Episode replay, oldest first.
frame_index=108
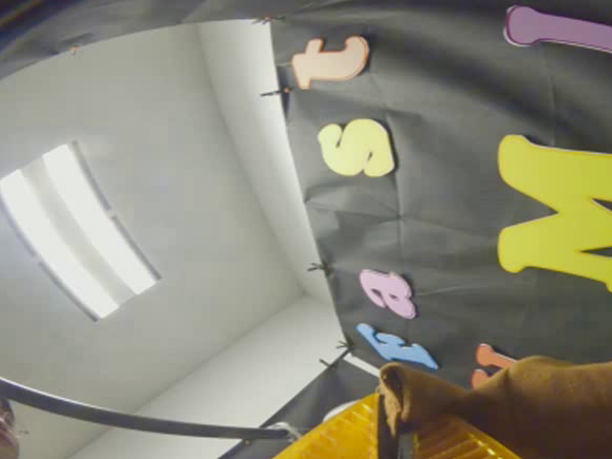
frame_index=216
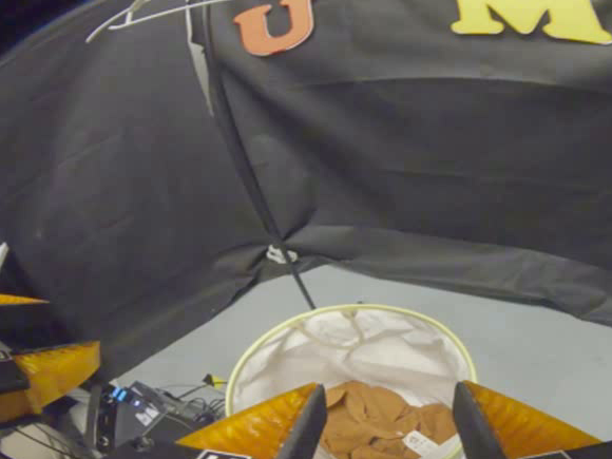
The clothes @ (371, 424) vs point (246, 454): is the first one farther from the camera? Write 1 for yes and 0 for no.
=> 1
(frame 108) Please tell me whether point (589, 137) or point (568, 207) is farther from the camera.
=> point (568, 207)
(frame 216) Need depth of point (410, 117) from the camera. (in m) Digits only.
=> 0.685
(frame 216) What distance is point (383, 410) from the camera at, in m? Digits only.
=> 0.497
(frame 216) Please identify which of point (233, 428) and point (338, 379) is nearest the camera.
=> point (233, 428)
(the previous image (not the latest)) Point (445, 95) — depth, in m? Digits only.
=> 0.441
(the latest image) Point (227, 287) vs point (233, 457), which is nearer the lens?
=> point (233, 457)
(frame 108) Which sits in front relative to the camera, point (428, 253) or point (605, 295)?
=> point (605, 295)
